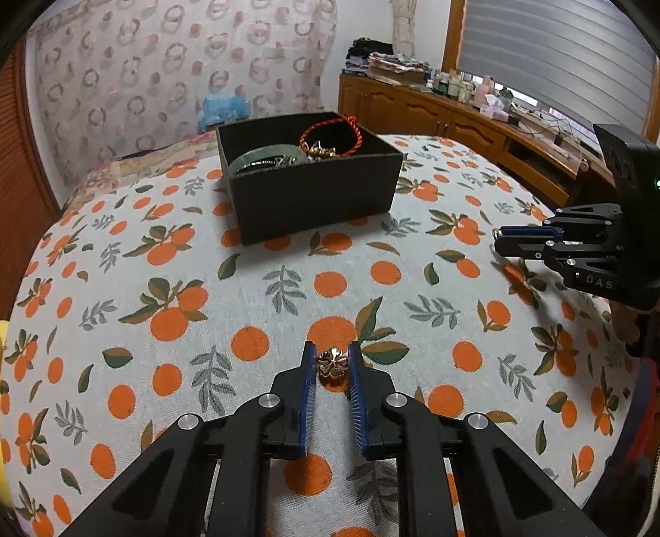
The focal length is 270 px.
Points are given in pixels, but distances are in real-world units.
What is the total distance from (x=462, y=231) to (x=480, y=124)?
4.147 feet

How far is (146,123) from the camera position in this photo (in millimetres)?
1342

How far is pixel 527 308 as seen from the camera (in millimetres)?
163

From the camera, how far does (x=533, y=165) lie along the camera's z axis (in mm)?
915

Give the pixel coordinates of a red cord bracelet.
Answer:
[333, 137]

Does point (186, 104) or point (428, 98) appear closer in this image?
point (428, 98)

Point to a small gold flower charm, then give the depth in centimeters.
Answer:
(332,363), 12.4 centimeters

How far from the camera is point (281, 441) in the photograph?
64mm

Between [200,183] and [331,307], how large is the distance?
199 mm

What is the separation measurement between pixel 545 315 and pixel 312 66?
87.66 inches

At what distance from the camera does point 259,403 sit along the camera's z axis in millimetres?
75

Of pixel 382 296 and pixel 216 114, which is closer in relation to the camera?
pixel 382 296

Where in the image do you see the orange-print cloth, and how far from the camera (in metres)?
(376, 258), 0.185 metres

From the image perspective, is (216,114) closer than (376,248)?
No

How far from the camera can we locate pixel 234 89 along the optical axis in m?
1.55

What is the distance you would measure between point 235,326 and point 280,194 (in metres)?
0.09

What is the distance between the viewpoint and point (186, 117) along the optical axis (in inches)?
59.36

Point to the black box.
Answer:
(307, 197)

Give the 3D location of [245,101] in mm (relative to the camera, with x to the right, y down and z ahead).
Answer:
(-635, -1266, 1643)

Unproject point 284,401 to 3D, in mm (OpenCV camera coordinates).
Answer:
(-15, 44, 79)

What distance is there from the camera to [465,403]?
0.12m
